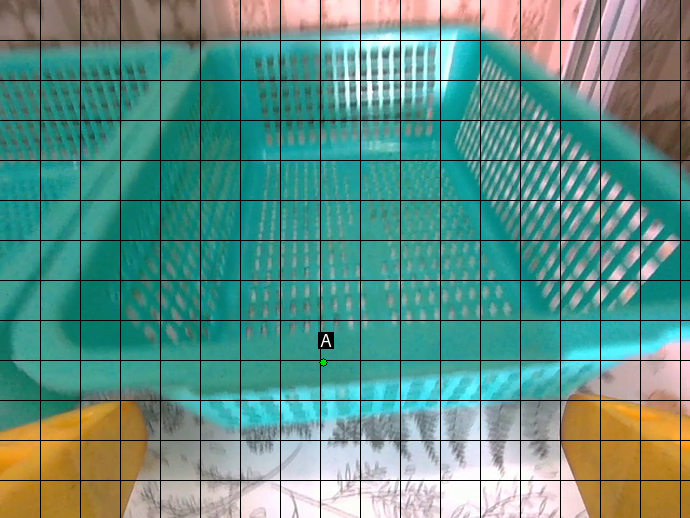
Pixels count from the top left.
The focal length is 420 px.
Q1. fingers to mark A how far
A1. 1.1 inches

